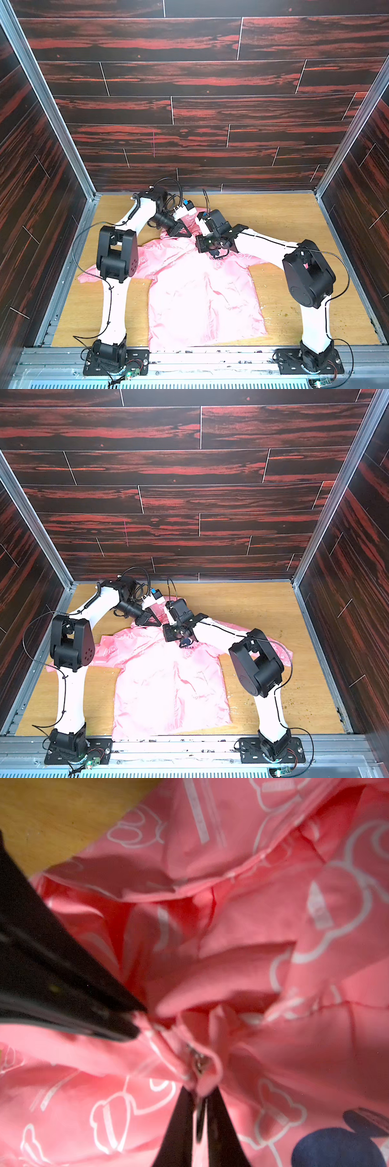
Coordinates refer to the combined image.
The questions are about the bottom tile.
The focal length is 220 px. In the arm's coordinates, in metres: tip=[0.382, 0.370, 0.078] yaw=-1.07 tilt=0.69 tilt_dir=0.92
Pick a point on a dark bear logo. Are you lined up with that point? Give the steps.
Dark bear logo: pixel (338, 1149)
Going straight down, the gripper lands at: (193, 1095)
Gap right in the picture: about 0.062 m
Gap up in the picture: about -0.027 m
Picture right, in the arm's axes = (cos(yaw), sin(yaw)) = (cos(-1.07), sin(-1.07)) = (0.480, -0.877)
Picture up, in the arm's axes = (-sin(yaw), cos(yaw)) = (0.877, 0.480)
Move = gap right * picture right + gap up * picture up = 0.062 * (0.480, -0.877) + (-0.027) * (0.877, 0.480) = (0.006, -0.067) m
New position = tip + move = (0.382, 0.370) + (0.006, -0.067) = (0.388, 0.303) m
Length of the move = sqrt(0.006^2 + (-0.067)^2) = 0.067 m
Lined up (within 0.02 m)? 0.067 >= 0.02, so no
